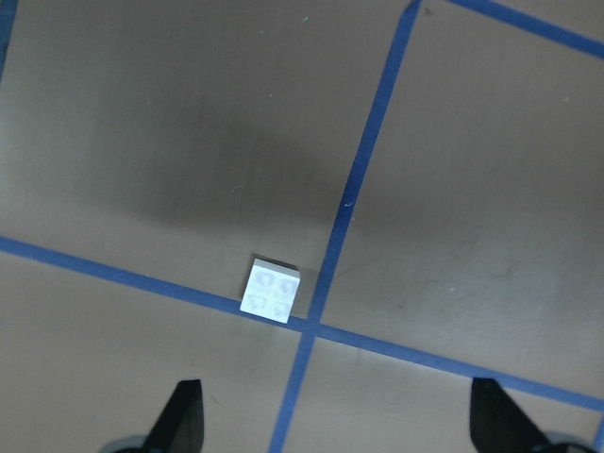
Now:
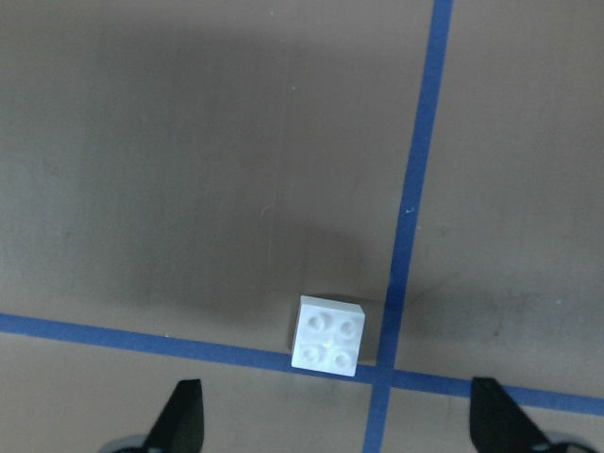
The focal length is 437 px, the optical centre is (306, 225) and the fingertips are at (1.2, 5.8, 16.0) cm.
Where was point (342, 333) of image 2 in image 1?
[280, 290]
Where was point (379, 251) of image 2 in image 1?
[320, 232]
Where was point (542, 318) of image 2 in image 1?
[437, 300]
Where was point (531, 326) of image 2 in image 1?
[429, 304]
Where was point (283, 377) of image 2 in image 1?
[233, 318]
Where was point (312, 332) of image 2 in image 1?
[258, 287]
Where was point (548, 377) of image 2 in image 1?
[436, 345]
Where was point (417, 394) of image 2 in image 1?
[335, 344]
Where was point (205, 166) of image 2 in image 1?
[192, 147]
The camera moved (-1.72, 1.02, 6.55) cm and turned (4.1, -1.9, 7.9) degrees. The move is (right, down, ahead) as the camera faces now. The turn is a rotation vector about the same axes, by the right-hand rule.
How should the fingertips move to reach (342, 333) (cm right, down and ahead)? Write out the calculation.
Match in image 1: (280, 290)
Lens distortion: small
Without the rotation = (280, 290) rotated by (-4.1, 1.9, -7.9) degrees = (306, 324)
Shift in x = 306 − 342 = -36 px
Pixels from centre = 306 − 306 = 0 px
Depth = (focal length × move right − pixels from centre × move ahead) ÷ shift = (437 × (-1.72) − 0 × 6.55) ÷ (-36) = (-751.64 − 0) ÷ (-36) = -751.64 ÷ (-36) = 20.9 cm
Right of the camera = (x − centre x) × depth ÷ focal length = (342 − 306) × 20.9 ÷ 437 = 1.7 cm
Down from the camera = (y − centre y) × depth ÷ focal length = (333 − 225) × 20.9 ÷ 437 = 5.2 cm
Offset = (right, down, depth) − fingertips = (1.7, 5.2, 20.9) − (1.2, 5.8, 16.0) = (0.5, -0.6, 4.9) cm
Between the fingers? no
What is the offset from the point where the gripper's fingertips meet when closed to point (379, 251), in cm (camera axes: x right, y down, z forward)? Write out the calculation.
Match in image 1: (320, 232)
Lens distortion: small
Without the rotation = (320, 232) rotated by (-4.1, 1.9, -7.9) degrees = (338, 260)
Shift in x = 338 − 379 = -41 px
Pixels from centre = 338 − 306 = 32 px
Depth = (focal length × move right − pixels from centre × move ahead) ÷ shift = (437 × (-1.72) − 32 × 6.55) ÷ (-41) = (-751.64 − 209.6) ÷ (-41) = -961.24 ÷ (-41) = 23.4 cm
Right of the camera = (x − centre x) × depth ÷ focal length = (379 − 306) × 23.4 ÷ 437 = 3.9 cm
Down from the camera = (y − centre y) × depth ÷ focal length = (251 − 225) × 23.4 ÷ 437 = 1.4 cm
Offset = (right, down, depth) − fingertips = (3.9, 1.4, 23.4) − (1.2, 5.8, 16.0) = (2.7, -4.4, 7.4) cm
Between the fingers? no
